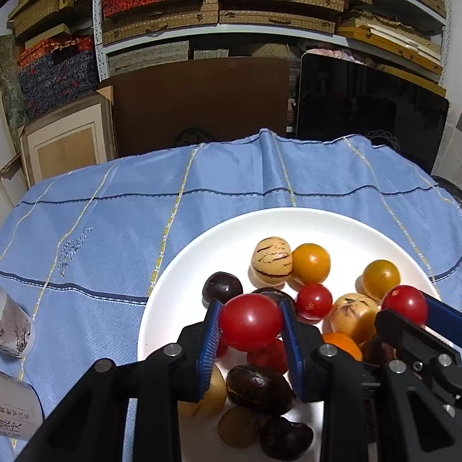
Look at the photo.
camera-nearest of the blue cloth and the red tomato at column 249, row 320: The red tomato
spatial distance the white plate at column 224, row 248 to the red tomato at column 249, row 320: 117 millimeters
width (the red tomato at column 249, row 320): 29 millimeters
